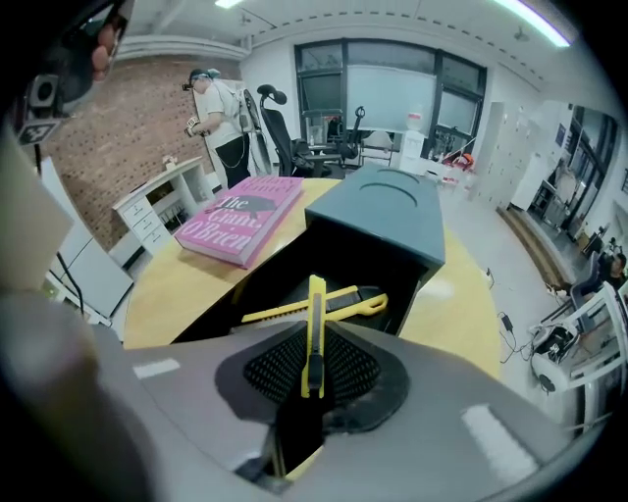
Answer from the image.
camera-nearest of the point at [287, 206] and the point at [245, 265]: The point at [245, 265]
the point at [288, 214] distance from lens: 26.8 centimeters
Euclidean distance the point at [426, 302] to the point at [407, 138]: 267.0 centimeters
